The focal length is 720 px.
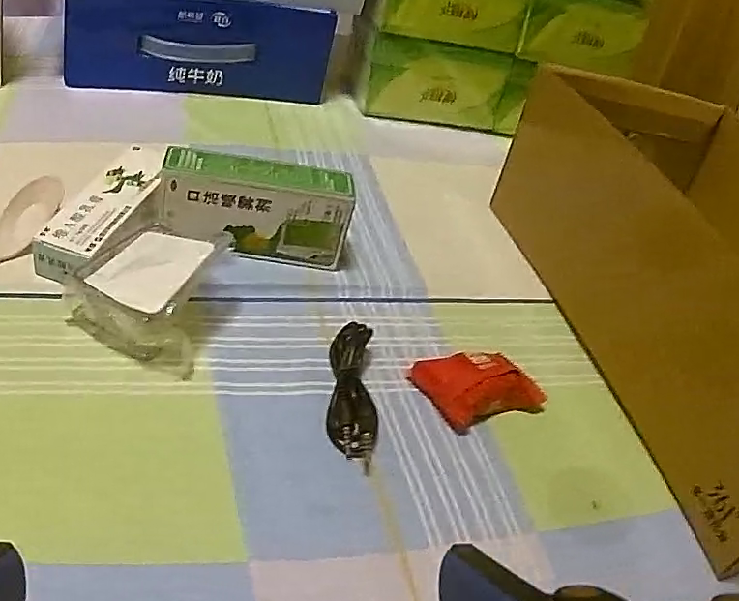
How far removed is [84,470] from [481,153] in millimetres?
469

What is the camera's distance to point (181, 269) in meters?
0.367

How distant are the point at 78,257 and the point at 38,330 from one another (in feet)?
0.151

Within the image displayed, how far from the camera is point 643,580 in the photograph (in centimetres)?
33.7

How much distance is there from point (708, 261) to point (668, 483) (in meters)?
0.130

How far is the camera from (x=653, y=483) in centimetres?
39.3

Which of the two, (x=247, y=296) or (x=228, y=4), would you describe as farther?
(x=228, y=4)

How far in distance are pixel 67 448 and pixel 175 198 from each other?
0.556ft

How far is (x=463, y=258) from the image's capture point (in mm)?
514

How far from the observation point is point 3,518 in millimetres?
270

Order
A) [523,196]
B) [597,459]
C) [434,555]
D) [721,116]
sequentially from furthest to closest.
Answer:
[721,116] → [523,196] → [597,459] → [434,555]

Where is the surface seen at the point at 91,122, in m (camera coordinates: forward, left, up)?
(0.531, 0.214, 0.146)

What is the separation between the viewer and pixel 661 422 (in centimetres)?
40.0

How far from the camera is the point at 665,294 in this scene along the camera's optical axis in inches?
15.65

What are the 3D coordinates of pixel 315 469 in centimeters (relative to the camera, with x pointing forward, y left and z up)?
(34.0, 2.5, -8.1)

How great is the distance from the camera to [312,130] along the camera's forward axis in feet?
1.982

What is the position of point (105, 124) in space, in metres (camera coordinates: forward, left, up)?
(0.534, 0.203, 0.144)

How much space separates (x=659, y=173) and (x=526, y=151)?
144mm

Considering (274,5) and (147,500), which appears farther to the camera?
(274,5)

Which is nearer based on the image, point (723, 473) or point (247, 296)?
point (723, 473)

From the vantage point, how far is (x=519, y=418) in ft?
1.330

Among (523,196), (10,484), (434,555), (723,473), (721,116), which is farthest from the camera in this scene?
(721,116)

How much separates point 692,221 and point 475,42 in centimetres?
31.9
